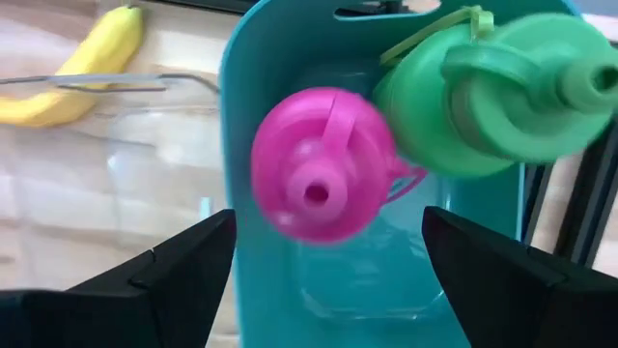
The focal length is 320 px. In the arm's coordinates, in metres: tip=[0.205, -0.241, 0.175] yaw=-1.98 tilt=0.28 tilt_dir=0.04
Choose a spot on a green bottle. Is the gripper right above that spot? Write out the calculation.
Green bottle: at (492, 92)
Spot straight below the gripper: (339, 217)
Offset right in the picture ≈ 0.050 m
Offset up in the picture ≈ 0.045 m
Picture right, in the arm's axes = (cos(yaw), sin(yaw)) = (cos(-1.98), sin(-1.98)) = (-0.398, -0.917)
Picture up, in the arm's axes = (-sin(yaw), cos(yaw)) = (0.917, -0.398)
Move = offset right * picture right + offset up * picture up = 0.050 * (-0.398, -0.917) + 0.045 * (0.917, -0.398) = (0.021, -0.064) m
New position = tip + move = (0.205, -0.241) + (0.021, -0.064) = (0.226, -0.305) m
Length of the move = sqrt(0.021^2 + (-0.064)^2) = 0.067 m
Lined up (within 0.02 m)? 0.067 >= 0.02, so no
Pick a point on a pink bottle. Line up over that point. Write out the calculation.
Pink bottle: at (319, 164)
Spot straight below the gripper: (339, 217)
Offset right in the picture ≈ -0.007 m
Offset up in the picture ≈ 0.021 m
Picture right, in the arm's axes = (cos(yaw), sin(yaw)) = (cos(-1.98), sin(-1.98)) = (-0.398, -0.917)
Picture up, in the arm's axes = (-sin(yaw), cos(yaw)) = (0.917, -0.398)
Move = offset right * picture right + offset up * picture up = -0.007 * (-0.398, -0.917) + 0.021 * (0.917, -0.398) = (0.022, -0.002) m
New position = tip + move = (0.205, -0.241) + (0.022, -0.002) = (0.227, -0.243) m
Length of the move = sqrt(0.022^2 + (-0.002)^2) = 0.022 m
Already lined up (within 0.02 m)? 0.022 >= 0.02, so no
